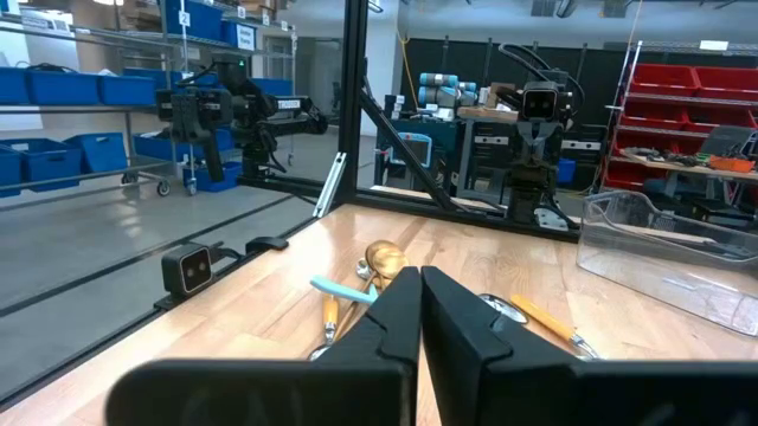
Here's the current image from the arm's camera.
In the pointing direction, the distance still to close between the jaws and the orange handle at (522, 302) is 11.9 inches.
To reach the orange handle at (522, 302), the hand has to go right.
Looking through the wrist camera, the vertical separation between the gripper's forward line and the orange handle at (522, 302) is 8.2 inches down.
